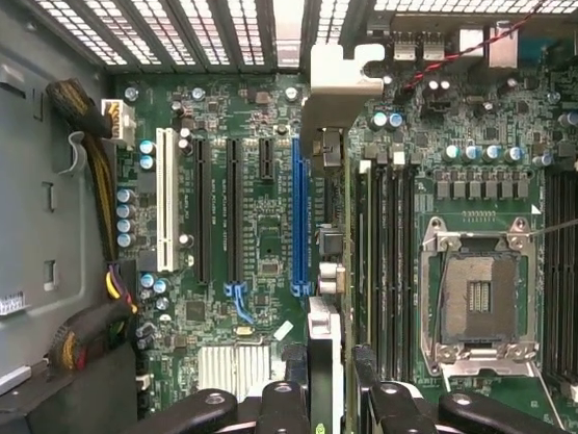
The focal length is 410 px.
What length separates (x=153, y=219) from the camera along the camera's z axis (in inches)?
10.29

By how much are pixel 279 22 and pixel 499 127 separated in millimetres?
159

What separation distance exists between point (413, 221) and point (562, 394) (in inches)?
6.09

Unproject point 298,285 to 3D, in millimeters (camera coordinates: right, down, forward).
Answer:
(6, 42, 251)

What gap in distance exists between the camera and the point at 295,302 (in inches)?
10.25

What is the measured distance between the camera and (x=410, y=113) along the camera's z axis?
0.861 ft

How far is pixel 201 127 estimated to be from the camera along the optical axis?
0.856 feet

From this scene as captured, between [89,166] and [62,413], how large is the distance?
0.443 ft

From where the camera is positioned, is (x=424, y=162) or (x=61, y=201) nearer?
(x=61, y=201)

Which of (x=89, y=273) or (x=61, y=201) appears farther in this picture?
(x=89, y=273)

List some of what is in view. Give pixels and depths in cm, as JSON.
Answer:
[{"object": "processor socket", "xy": [479, 296], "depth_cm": 25.9}, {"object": "motherboard", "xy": [255, 239], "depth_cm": 26.1}, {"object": "gpu", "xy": [325, 342], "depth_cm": 13.5}]

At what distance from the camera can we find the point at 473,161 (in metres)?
0.26

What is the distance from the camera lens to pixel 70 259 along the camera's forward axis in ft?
0.72

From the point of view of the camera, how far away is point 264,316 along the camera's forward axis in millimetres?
260

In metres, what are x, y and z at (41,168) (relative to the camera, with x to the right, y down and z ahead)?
(-0.117, -0.023, 0.198)

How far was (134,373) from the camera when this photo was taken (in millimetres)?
236

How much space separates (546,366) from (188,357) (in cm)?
23.3

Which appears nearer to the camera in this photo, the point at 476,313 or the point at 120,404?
the point at 120,404
